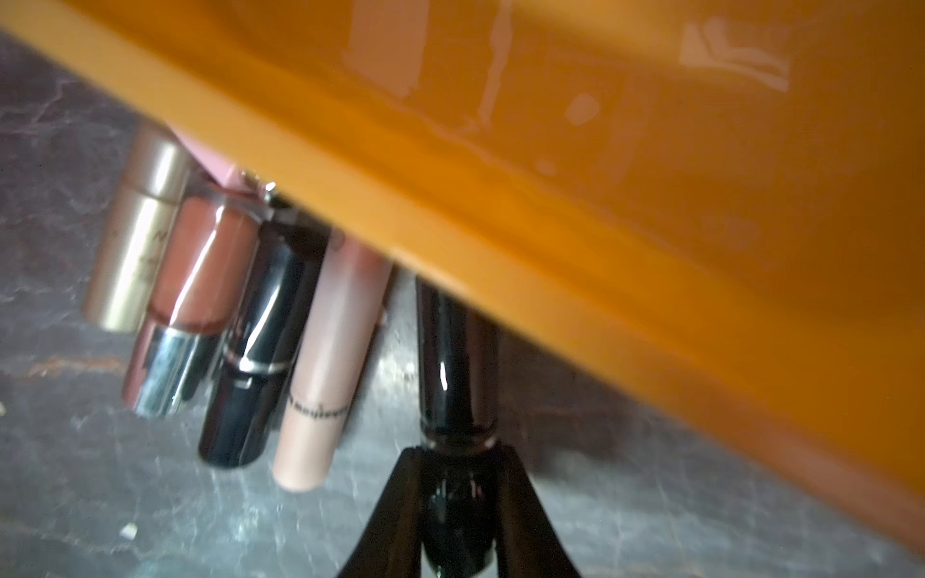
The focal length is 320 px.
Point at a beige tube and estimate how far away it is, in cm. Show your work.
Location: (354, 269)
Opposite edges: (298, 356), (360, 373)
Apparent size = sqrt((360 - 298)^2 + (373 - 356)^2) = 64 px
Actual size ≈ 1.9 cm
Distance from the camera = focal length * actual size / apparent size = 320 * 1.9 / 64 = 9.5 cm
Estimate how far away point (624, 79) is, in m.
0.08
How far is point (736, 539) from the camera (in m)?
0.10
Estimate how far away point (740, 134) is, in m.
0.08
